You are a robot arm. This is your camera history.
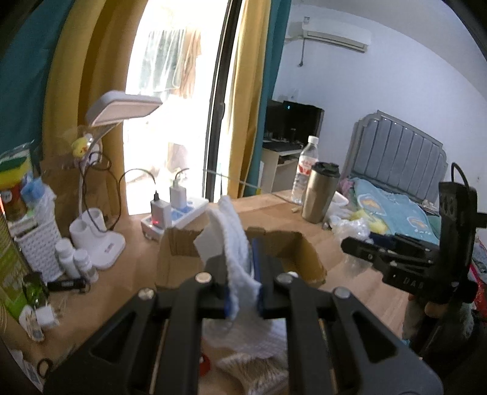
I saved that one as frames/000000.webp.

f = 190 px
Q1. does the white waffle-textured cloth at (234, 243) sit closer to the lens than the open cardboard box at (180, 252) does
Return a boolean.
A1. True

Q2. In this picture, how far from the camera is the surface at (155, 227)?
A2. 37.4 cm

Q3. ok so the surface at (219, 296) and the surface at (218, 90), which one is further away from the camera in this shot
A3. The surface at (218, 90)

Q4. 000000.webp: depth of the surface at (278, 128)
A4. 182.4 cm

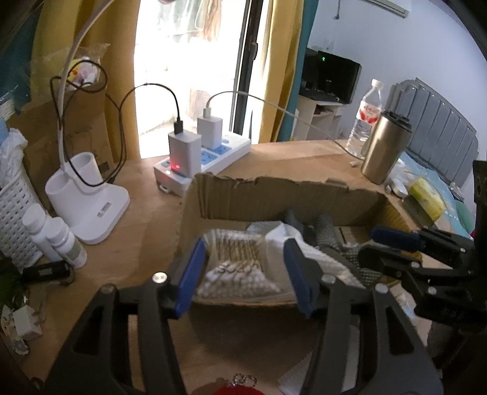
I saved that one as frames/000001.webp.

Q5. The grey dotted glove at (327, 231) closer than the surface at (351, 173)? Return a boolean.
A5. True

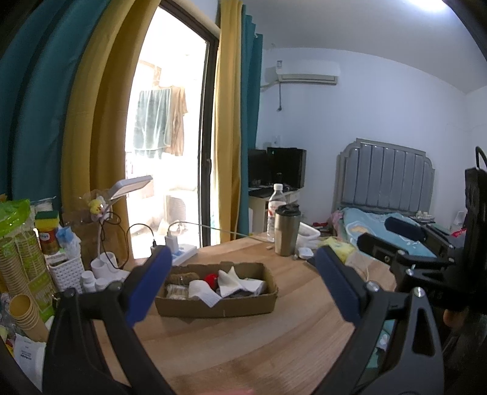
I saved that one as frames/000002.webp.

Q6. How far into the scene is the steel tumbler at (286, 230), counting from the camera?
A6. 58.6 cm

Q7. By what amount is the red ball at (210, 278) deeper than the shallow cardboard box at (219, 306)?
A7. 8.8 cm

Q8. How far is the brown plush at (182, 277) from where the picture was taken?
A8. 39.9 cm

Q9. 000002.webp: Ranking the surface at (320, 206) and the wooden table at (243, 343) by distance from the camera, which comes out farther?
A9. The surface at (320, 206)

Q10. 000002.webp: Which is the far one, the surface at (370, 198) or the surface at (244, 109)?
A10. The surface at (370, 198)

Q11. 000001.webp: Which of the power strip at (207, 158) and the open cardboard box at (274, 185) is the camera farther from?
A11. The power strip

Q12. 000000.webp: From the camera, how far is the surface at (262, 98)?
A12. 106.8 cm

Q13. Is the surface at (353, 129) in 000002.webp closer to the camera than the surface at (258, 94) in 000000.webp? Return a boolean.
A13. False

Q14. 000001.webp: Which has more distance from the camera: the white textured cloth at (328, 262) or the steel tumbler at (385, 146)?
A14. The steel tumbler

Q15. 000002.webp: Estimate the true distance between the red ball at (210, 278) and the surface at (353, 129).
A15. 233.5 cm

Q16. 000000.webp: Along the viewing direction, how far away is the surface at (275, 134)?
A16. 182.2 cm

